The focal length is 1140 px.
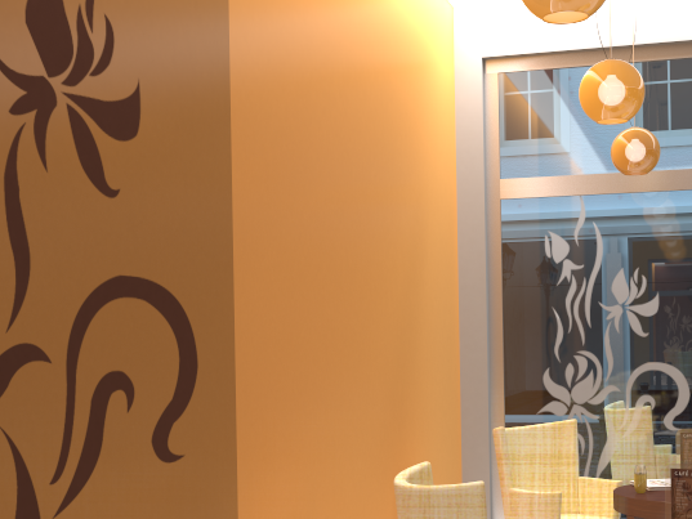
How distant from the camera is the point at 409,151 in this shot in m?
6.89

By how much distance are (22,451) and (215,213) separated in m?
1.43

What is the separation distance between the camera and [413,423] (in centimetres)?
676

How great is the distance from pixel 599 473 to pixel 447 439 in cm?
113

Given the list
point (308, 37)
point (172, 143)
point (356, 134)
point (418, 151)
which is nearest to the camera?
point (172, 143)

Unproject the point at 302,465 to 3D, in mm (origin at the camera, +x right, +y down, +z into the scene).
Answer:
(-190, 892, 4912)

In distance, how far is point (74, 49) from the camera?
329 centimetres

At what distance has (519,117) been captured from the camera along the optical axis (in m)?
8.14

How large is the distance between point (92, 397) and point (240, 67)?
5.41 feet

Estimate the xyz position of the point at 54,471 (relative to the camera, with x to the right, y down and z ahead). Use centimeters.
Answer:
(-78, 57, 308)

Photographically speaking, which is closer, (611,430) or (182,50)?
(182,50)

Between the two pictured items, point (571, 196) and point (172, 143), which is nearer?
point (172, 143)

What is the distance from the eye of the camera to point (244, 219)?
14.5 ft

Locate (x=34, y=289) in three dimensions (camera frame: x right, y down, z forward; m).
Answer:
(-0.82, 0.08, 3.04)

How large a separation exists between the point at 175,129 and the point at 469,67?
15.2 feet

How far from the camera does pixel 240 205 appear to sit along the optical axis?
4.38 m

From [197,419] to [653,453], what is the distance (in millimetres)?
4661

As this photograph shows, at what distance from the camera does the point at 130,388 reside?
350cm

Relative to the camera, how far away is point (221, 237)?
4.20m

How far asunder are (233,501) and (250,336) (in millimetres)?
639

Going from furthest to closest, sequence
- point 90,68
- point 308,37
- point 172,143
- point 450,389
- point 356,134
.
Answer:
point 450,389, point 356,134, point 308,37, point 172,143, point 90,68

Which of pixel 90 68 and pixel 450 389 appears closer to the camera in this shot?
pixel 90 68

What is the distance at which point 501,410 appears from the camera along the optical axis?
8048 millimetres
